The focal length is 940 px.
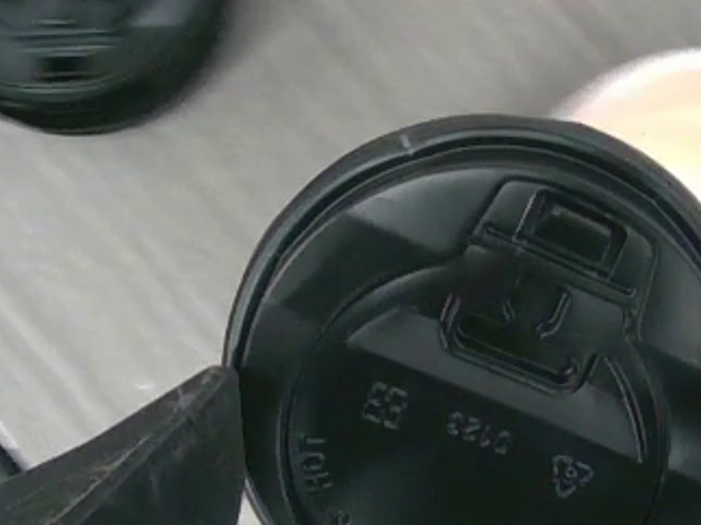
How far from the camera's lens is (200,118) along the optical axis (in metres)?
0.312

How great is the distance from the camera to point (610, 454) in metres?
0.140

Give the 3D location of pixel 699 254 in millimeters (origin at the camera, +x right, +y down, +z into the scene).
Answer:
(54, -1, 138)

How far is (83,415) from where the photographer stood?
12.57 inches

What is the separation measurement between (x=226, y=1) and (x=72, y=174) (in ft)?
0.253

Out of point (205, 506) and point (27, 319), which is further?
point (27, 319)

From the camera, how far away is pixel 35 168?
32.0 centimetres

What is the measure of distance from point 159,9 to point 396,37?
7.3cm

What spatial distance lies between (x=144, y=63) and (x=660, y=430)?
186 millimetres

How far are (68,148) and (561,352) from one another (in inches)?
8.70

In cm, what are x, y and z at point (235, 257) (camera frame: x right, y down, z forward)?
(-3.5, -0.2, 31.1)

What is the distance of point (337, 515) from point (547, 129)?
0.069 meters

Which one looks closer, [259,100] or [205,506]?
[205,506]

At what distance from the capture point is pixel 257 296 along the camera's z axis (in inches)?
5.98

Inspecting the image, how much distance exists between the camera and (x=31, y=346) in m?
0.322

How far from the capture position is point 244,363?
5.99 inches

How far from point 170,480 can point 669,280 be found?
2.97 inches

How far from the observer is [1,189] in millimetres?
322

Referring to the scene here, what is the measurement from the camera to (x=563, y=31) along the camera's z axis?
29.3 cm

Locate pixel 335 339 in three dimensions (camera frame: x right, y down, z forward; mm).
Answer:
(-2, 12, 147)
